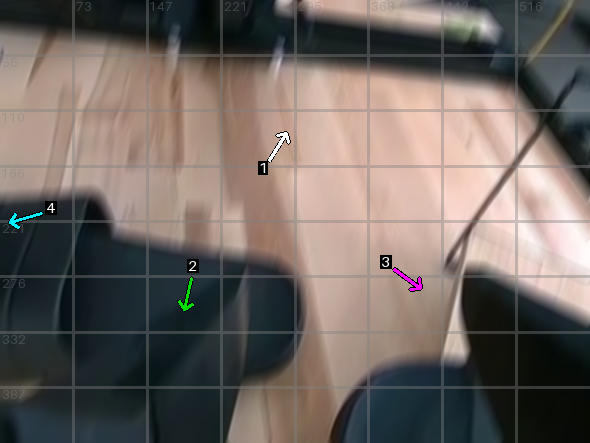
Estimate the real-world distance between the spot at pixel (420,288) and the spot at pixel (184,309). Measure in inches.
Going straight from the spot at pixel (420,288) to the spot at pixel (184,309) covers 13.1 inches.
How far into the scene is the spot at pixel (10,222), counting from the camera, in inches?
The z-distance from the camera to the spot at pixel (10,222) is 11.2 inches.
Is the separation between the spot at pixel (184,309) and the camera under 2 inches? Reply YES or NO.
NO.
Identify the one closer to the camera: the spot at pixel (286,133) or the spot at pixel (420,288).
Between the spot at pixel (420,288) and the spot at pixel (286,133), the nearer to the camera turns out to be the spot at pixel (420,288).
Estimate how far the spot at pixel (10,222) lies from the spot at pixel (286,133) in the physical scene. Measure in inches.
The distance separating the spot at pixel (286,133) and the spot at pixel (10,222) is roughly 10.3 inches.
